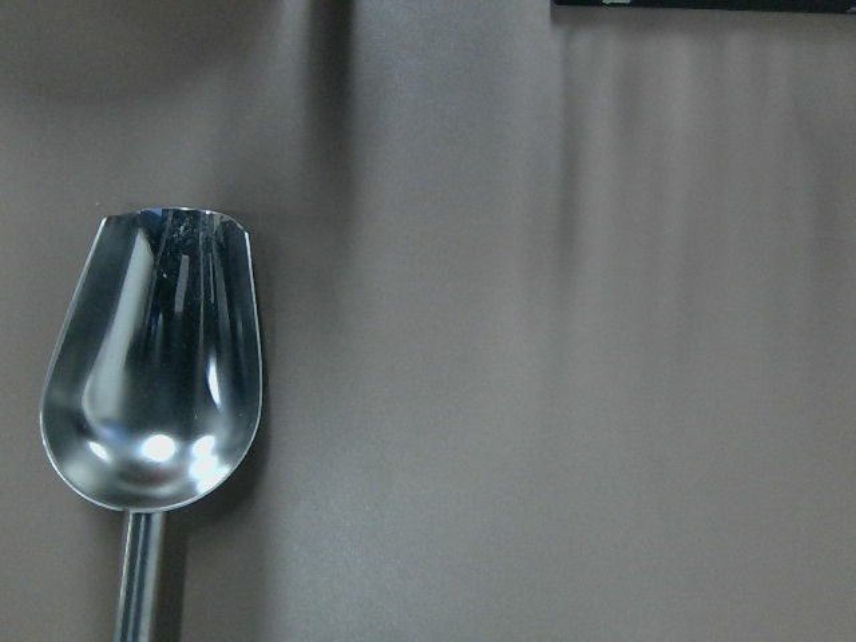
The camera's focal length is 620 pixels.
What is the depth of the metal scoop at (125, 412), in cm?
27.1
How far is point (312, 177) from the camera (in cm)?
32.3
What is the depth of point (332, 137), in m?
0.324
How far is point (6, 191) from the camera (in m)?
0.309
